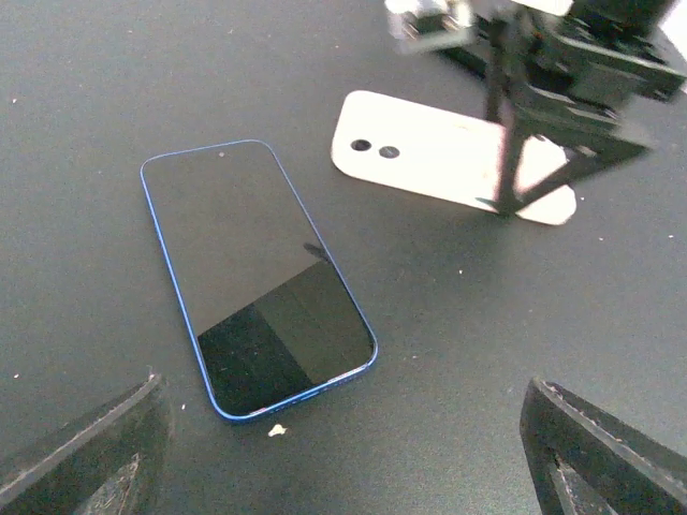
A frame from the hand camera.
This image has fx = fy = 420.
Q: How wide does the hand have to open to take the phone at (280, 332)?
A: Roughly 7.3 cm.
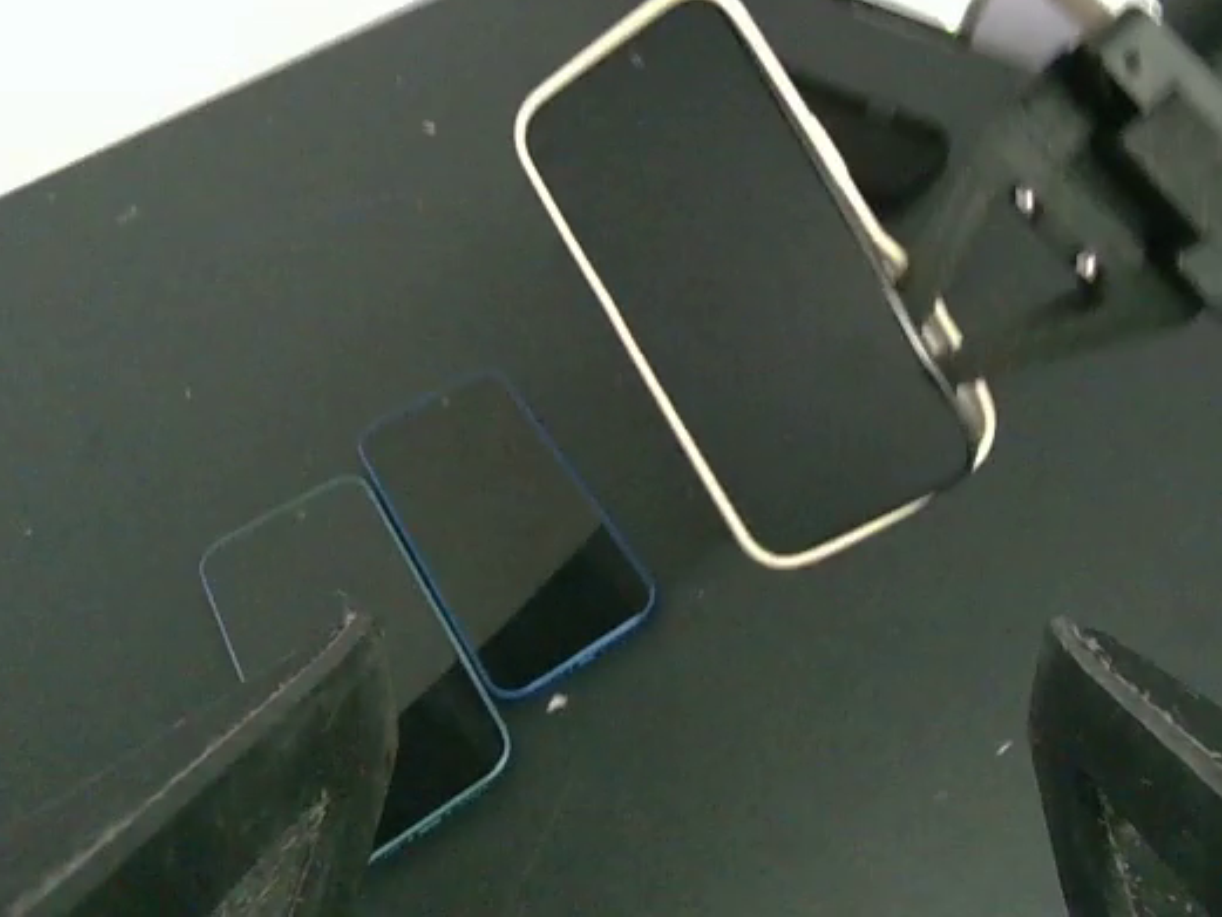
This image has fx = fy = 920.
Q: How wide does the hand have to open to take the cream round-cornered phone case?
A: Roughly 7.6 cm.
